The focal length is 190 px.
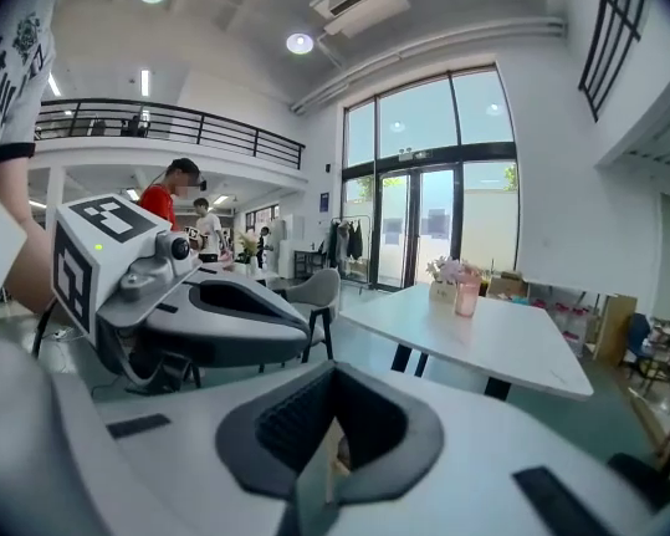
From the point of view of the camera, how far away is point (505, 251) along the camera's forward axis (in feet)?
7.476

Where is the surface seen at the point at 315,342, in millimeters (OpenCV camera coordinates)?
(-118, 436, 1045)

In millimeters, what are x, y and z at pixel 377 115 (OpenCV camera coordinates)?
(895, -3328, 3352)

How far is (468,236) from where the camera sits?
8.806 feet

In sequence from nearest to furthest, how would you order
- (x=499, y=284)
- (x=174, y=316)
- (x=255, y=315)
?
(x=174, y=316), (x=255, y=315), (x=499, y=284)

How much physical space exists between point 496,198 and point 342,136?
3503 mm

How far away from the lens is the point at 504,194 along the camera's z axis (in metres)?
2.204

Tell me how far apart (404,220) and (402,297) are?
3.050 metres

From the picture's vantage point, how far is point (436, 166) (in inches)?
112.13

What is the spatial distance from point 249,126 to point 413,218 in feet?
12.950

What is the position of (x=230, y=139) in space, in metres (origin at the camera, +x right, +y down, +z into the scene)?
(-2.187, -2.676, 3.189)

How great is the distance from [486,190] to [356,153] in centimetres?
280.0

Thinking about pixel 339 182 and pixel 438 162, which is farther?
pixel 339 182

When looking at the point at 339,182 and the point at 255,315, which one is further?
the point at 339,182

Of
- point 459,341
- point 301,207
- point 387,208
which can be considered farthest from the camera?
point 301,207

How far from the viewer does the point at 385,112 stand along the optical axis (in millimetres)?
3253

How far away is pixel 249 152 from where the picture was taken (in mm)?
3562

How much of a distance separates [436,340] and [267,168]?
451.7 cm

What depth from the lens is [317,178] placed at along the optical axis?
433.4 cm

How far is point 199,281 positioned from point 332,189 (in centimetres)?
434.6

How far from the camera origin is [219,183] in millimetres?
3847

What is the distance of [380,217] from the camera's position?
3.801m

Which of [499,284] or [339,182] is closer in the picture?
[499,284]
